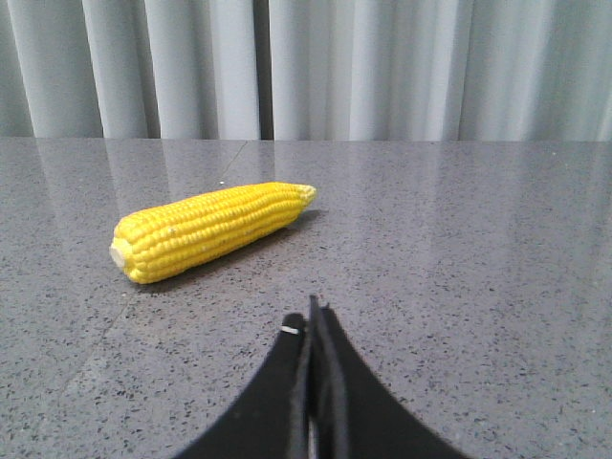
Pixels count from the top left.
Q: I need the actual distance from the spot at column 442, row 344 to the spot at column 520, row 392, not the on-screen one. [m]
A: about 0.045 m
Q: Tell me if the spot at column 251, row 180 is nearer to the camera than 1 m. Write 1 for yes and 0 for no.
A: 1
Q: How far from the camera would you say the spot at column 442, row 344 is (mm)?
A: about 260 mm
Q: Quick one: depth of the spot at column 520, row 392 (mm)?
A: about 227 mm
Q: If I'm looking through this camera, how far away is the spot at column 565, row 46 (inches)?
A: about 25.4 in
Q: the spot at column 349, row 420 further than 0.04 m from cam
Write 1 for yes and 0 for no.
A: 1
